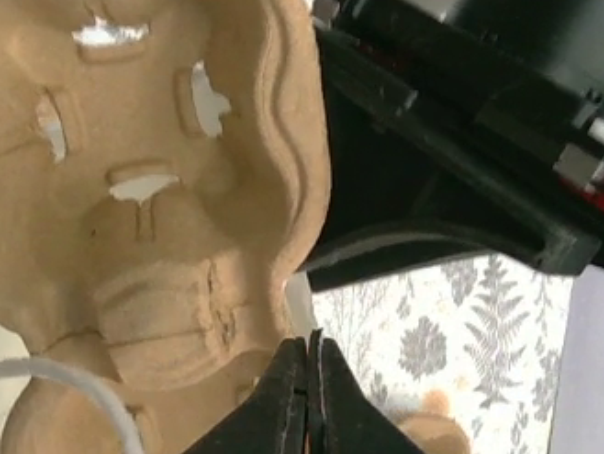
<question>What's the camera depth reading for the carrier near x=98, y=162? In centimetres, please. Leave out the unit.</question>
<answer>21.6</answer>
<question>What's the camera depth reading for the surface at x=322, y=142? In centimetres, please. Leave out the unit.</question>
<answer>18.5</answer>
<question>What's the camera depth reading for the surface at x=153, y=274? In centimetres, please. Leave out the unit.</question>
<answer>19.0</answer>
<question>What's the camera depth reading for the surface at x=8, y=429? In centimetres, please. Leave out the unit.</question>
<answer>19.5</answer>
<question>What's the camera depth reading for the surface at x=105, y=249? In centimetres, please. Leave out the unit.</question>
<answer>20.3</answer>
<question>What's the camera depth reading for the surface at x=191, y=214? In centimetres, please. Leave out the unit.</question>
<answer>20.9</answer>
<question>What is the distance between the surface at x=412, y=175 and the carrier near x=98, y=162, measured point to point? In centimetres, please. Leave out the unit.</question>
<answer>9.4</answer>
